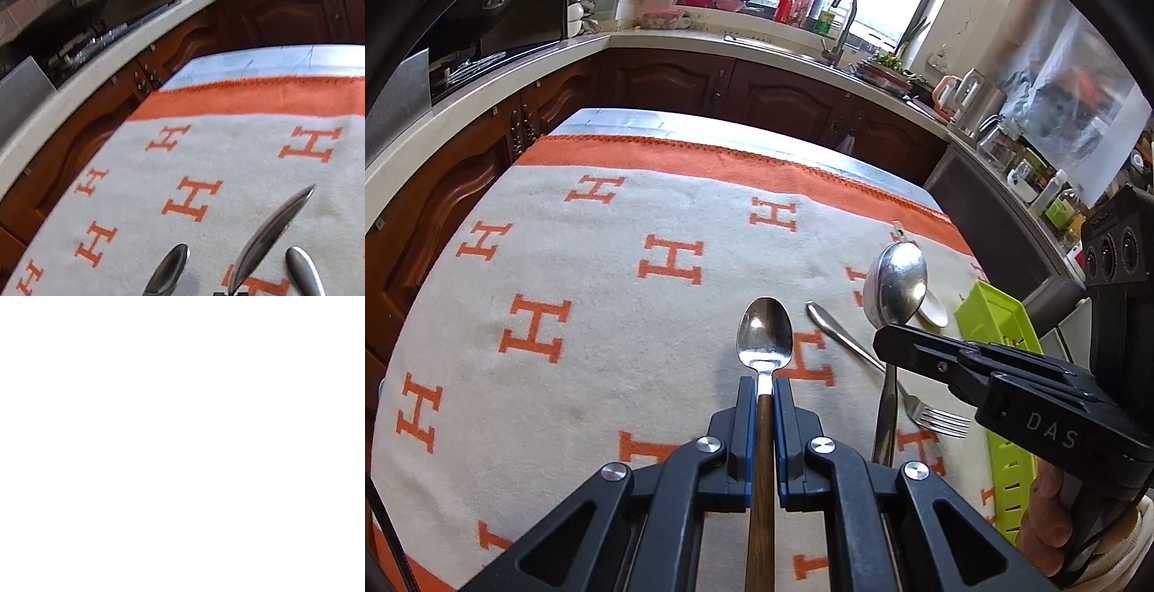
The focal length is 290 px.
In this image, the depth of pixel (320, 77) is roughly 31 centimetres.
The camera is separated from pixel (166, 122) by 38 centimetres.
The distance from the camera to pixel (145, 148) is 36 centimetres.
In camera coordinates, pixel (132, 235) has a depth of 25 centimetres.
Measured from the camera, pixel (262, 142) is 26 centimetres away.
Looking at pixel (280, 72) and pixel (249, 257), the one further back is pixel (280, 72).
